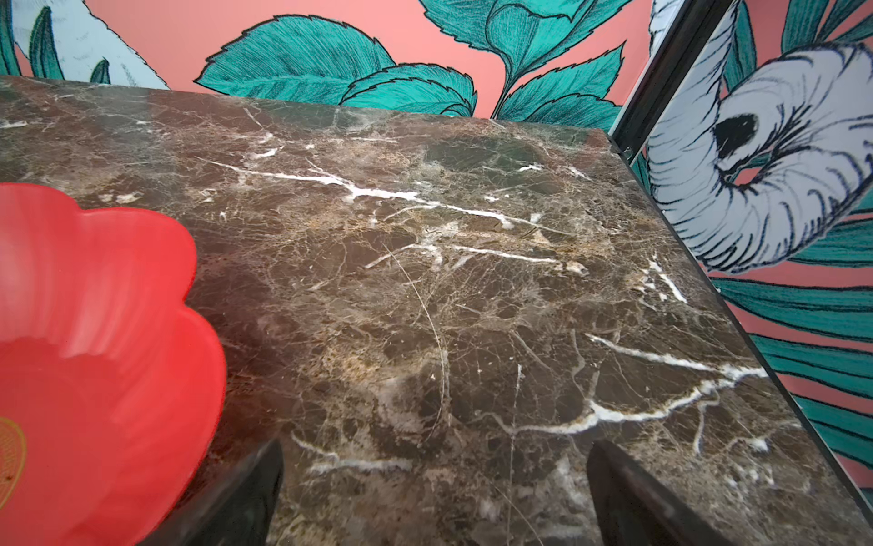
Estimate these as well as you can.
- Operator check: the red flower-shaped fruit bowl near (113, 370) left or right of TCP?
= left
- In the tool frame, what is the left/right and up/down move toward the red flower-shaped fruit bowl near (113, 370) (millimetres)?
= 160 to the left; 21 down
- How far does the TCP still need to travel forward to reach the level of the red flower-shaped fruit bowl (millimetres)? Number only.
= 59
